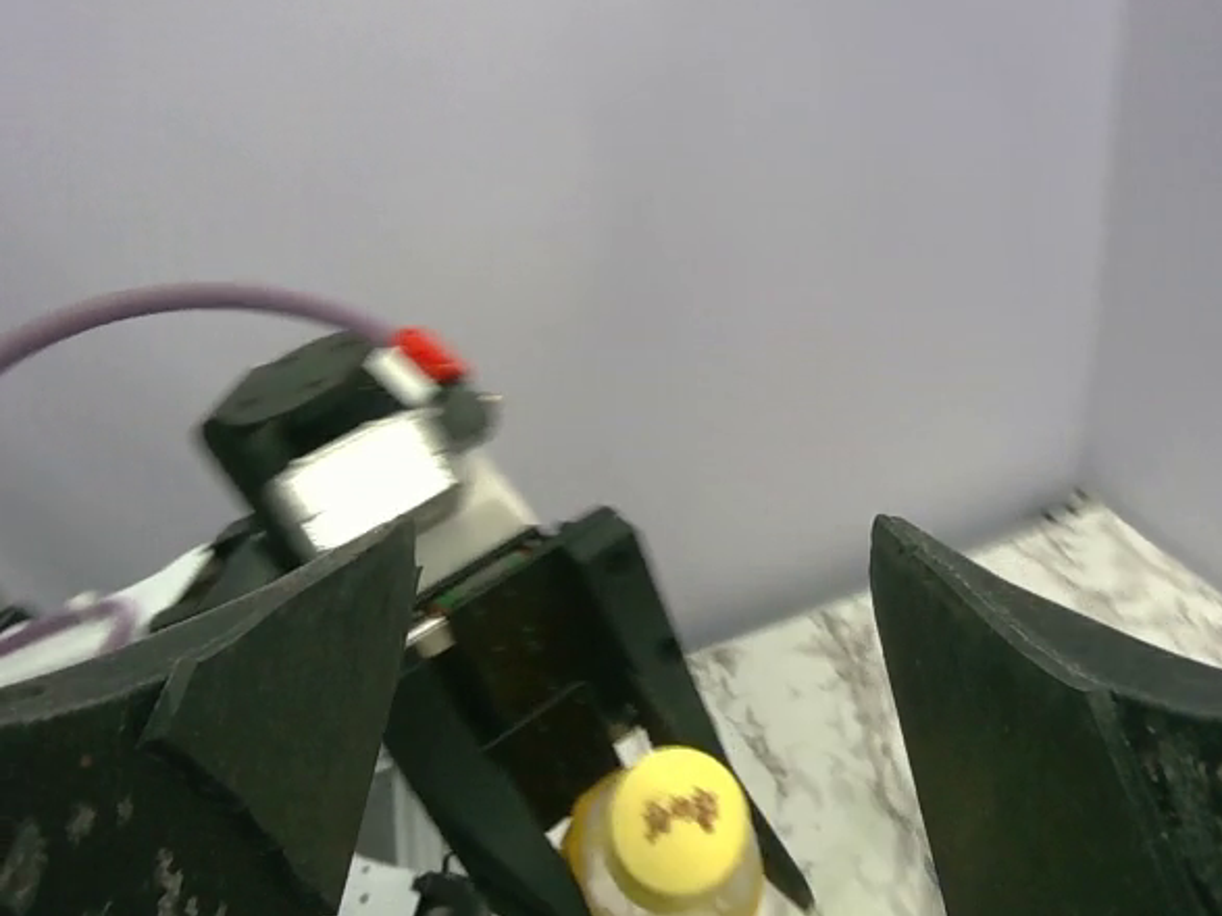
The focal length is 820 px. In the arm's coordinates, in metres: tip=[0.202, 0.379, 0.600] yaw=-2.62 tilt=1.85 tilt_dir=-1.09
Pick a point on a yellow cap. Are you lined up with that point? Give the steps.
Yellow cap: pixel (677, 804)
Going straight down, the gripper lands at: (691, 740)
Gap right in the picture ≈ -0.004 m
Gap up in the picture ≈ -0.014 m
Picture right, in the arm's axes = (cos(yaw), sin(yaw)) = (cos(-2.62), sin(-2.62)) = (-0.867, -0.498)
Picture up, in the arm's axes = (-sin(yaw), cos(yaw)) = (0.498, -0.867)
Move = gap right · picture right + gap up · picture up = -0.004 · (-0.867, -0.498) + (-0.014) · (0.498, -0.867) = (-0.004, 0.014) m
New position = tip + move = (0.202, 0.379) + (-0.004, 0.014) = (0.198, 0.393) m
Distance to move = √((-0.004)² + 0.014²) = 0.015 m
Lined up (within 0.02 m)? 0.015 < 0.02, so yes
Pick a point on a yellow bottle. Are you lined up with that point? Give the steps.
Yellow bottle: pixel (658, 842)
Going straight down, the gripper lands at: (691, 740)
Gap right in the picture ≈ -0.008 m
Gap up in the picture ≈ -0.021 m
Picture right, in the arm's axes = (cos(yaw), sin(yaw)) = (cos(-2.62), sin(-2.62)) = (-0.867, -0.498)
Picture up, in the arm's axes = (-sin(yaw), cos(yaw)) = (0.498, -0.867)
Move = gap right · picture right + gap up · picture up = -0.008 · (-0.867, -0.498) + (-0.021) · (0.498, -0.867) = (-0.004, 0.022) m
New position = tip + move = (0.202, 0.379) + (-0.004, 0.022) = (0.198, 0.401) m
Distance to move = √((-0.004)² + 0.022²) = 0.022 m
Lined up (within 0.02 m)? 0.022 ≥ 0.02, so no
